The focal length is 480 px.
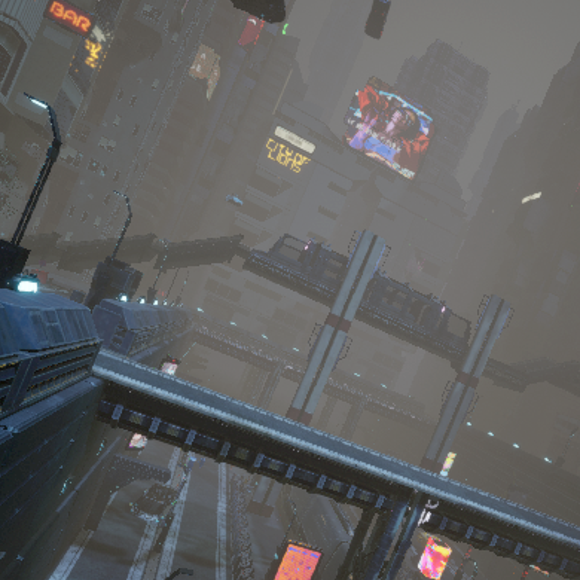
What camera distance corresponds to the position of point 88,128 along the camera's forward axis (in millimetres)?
63393

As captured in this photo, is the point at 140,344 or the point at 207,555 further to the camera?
the point at 207,555

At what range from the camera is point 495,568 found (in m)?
44.9

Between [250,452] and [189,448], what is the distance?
88.7 inches

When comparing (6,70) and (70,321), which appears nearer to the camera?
(70,321)

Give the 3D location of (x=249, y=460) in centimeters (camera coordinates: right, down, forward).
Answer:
(-152, 662, 1775)

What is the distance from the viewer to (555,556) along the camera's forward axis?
19.2m

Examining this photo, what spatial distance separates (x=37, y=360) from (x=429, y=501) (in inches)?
633

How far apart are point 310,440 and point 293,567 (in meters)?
20.2

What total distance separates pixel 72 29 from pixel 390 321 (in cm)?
3662

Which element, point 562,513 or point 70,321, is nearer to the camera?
point 70,321

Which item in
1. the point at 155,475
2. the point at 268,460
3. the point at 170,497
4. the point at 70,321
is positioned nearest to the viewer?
the point at 70,321

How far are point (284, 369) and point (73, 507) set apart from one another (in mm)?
48813

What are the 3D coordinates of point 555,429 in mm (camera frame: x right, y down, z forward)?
(40508, 21241, 66156)

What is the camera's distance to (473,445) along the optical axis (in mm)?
59563

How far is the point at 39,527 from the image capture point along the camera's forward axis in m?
16.7

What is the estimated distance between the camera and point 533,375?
152 feet

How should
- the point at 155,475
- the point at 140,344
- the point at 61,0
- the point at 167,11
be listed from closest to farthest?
the point at 140,344 < the point at 155,475 < the point at 61,0 < the point at 167,11

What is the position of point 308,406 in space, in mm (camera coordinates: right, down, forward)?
(1778, 10646, 41492)

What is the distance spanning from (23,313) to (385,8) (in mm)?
49475

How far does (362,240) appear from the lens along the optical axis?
42904 mm

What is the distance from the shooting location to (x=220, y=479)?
152ft

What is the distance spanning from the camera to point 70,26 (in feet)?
150
